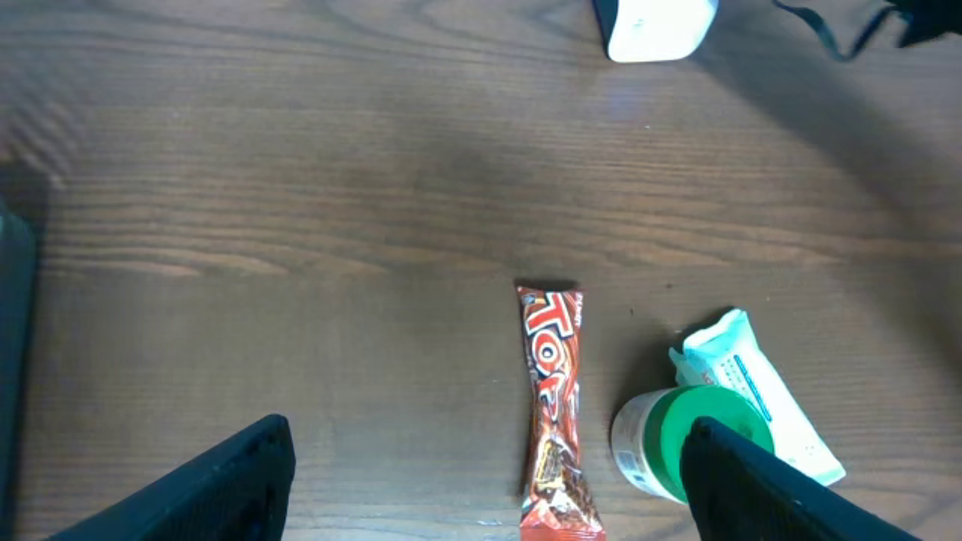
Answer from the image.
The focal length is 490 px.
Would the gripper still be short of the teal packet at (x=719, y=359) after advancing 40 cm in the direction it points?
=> nope
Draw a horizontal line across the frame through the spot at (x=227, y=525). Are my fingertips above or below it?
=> above
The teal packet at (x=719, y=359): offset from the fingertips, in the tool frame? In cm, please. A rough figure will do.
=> right: 16 cm, down: 13 cm, forward: 20 cm
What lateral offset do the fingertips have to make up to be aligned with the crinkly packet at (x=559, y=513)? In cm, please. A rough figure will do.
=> right: 5 cm
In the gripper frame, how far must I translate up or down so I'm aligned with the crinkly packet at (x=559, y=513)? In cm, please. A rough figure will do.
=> down: 19 cm
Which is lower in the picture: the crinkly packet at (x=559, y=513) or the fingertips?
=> the crinkly packet at (x=559, y=513)
